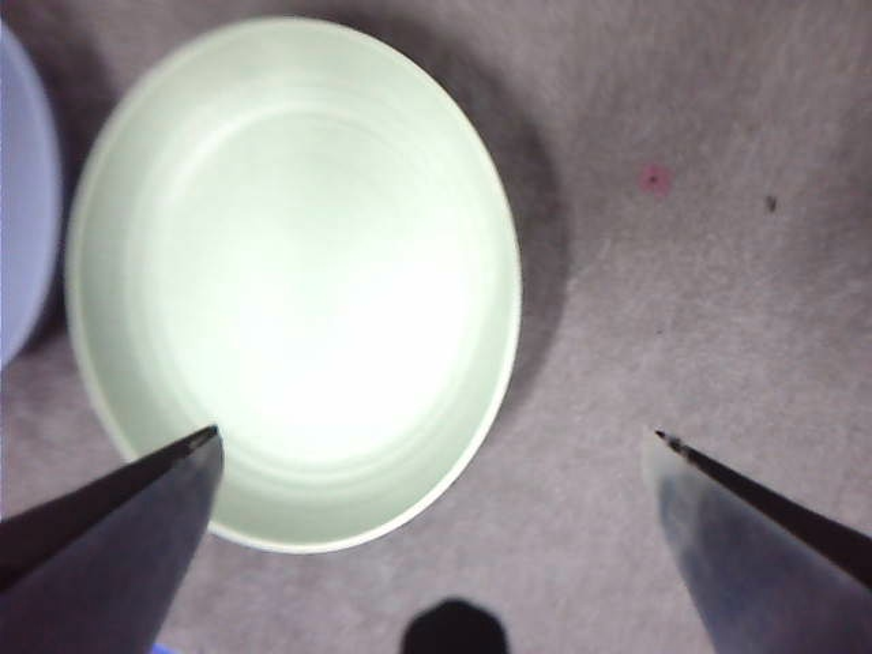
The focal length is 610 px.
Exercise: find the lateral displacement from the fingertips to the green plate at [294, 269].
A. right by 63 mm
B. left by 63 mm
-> B
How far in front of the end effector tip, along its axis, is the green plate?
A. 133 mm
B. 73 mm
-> A
